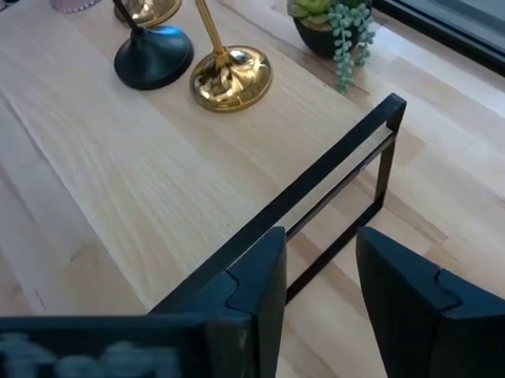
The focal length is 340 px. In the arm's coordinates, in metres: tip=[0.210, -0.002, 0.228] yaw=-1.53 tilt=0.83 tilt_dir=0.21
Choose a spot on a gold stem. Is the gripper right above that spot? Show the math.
Gold stem: pixel (207, 20)
Going straight down, the gripper lands at: (353, 315)
Gap right in the picture: about -0.078 m
Gap up in the picture: about 0.170 m
Picture right, in the arm's axes = (cos(yaw), sin(yaw)) = (cos(-1.53), sin(-1.53)) = (0.041, -0.999)
Picture up, in the arm's axes = (-sin(yaw), cos(yaw)) = (0.999, 0.041)
Move = gap right * picture right + gap up * picture up = -0.078 * (0.041, -0.999) + 0.170 * (0.999, 0.041) = (0.167, 0.085) m
Goal = tip + move = (0.210, -0.002) + (0.167, 0.085) = (0.377, 0.083) m
Distance to move = sqrt(0.167^2 + 0.085^2) = 0.187 m
Lined up (within 0.02 m)? 0.187 >= 0.02, so no
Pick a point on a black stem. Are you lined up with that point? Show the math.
Black stem: pixel (137, 30)
Going straight down, the gripper lands at: (353, 315)
Gap right in the picture: about -0.153 m
Gap up in the picture: about 0.202 m
Picture right, in the arm's axes = (cos(yaw), sin(yaw)) = (cos(-1.53), sin(-1.53)) = (0.041, -0.999)
Picture up, in the arm's axes = (-sin(yaw), cos(yaw)) = (0.999, 0.041)
Move = gap right * picture right + gap up * picture up = -0.153 * (0.041, -0.999) + 0.202 * (0.999, 0.041) = (0.196, 0.161) m
Goal = tip + move = (0.210, -0.002) + (0.196, 0.161) = (0.406, 0.159) m
Distance to move = sqrt(0.196^2 + 0.161^2) = 0.254 m
Lined up (within 0.02 m)? 0.254 >= 0.02, so no
